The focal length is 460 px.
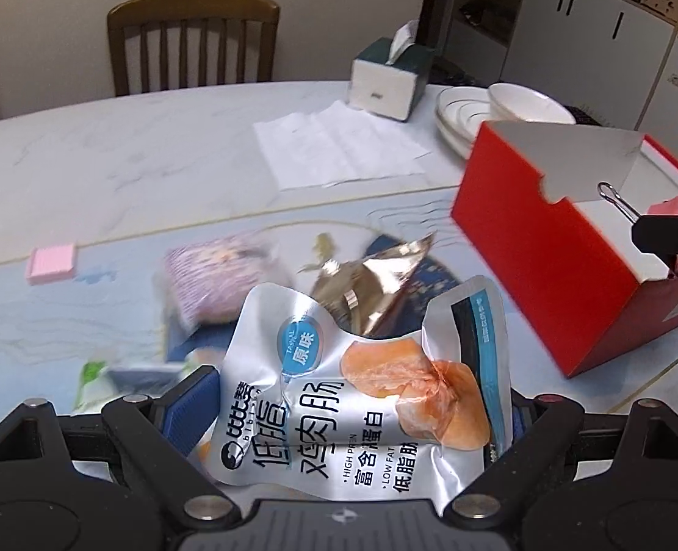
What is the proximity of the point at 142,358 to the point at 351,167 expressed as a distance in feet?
0.970

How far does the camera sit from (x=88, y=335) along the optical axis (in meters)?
0.293

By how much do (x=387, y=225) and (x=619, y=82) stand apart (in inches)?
80.38

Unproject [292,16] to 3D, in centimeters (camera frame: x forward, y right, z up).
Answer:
(113.6, -13.4, 72.5)

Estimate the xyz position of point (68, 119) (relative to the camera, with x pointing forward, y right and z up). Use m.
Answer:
(0.498, -0.356, 0.202)

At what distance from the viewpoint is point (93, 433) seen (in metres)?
0.086

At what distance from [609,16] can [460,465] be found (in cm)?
238.9

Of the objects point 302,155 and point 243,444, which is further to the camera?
point 302,155

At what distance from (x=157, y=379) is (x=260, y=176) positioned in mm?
278

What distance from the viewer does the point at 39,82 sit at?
3.138 ft

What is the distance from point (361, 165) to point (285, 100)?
0.584ft

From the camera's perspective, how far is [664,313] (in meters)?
0.306

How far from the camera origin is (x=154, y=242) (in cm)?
36.7

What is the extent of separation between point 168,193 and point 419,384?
362 mm

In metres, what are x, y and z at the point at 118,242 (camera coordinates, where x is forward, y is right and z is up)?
(0.361, -0.189, 0.027)

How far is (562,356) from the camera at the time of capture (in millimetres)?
321

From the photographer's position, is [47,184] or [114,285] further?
[47,184]

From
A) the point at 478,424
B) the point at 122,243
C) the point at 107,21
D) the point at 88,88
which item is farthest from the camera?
the point at 88,88

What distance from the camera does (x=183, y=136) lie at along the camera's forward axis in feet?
1.608

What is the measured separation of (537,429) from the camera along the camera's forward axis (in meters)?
0.083

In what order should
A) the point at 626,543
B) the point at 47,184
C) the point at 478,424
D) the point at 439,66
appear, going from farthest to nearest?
the point at 439,66 → the point at 47,184 → the point at 478,424 → the point at 626,543

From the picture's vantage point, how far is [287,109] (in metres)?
0.565

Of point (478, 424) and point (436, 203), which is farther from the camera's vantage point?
point (436, 203)
